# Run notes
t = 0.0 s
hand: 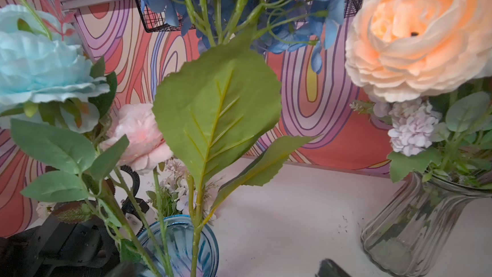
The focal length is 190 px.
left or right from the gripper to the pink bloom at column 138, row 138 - left
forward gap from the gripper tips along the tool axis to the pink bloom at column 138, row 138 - 97 mm
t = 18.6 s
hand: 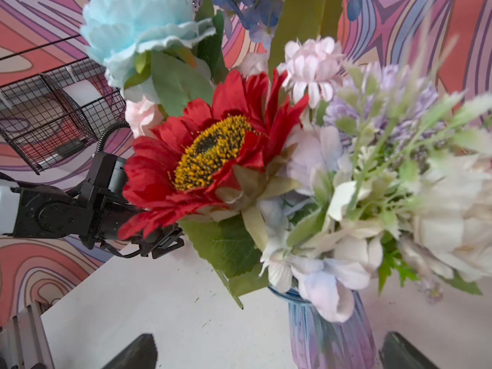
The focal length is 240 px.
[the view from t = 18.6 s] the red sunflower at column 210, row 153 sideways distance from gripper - 24 mm to the left
